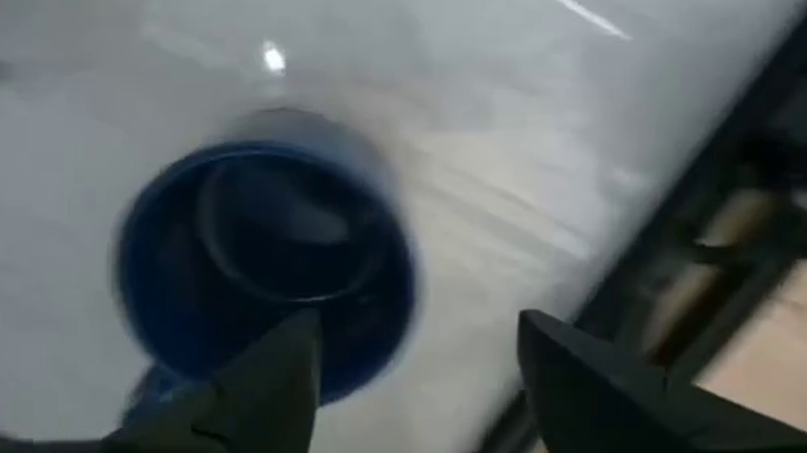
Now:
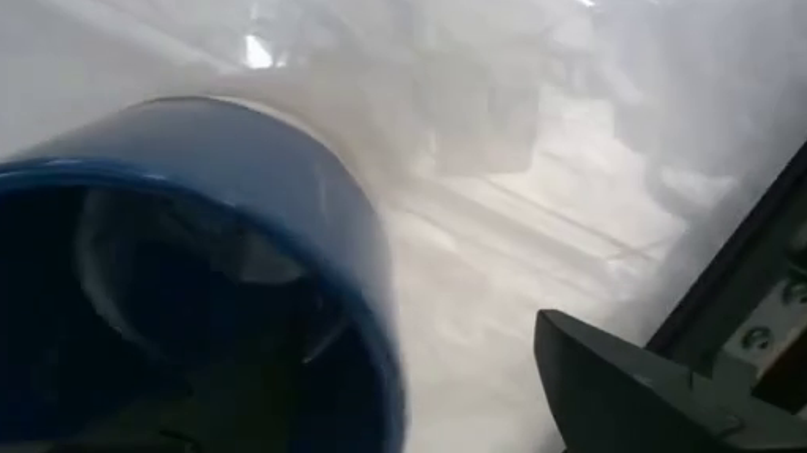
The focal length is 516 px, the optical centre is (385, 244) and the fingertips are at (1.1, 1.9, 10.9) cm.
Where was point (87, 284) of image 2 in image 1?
[207, 242]
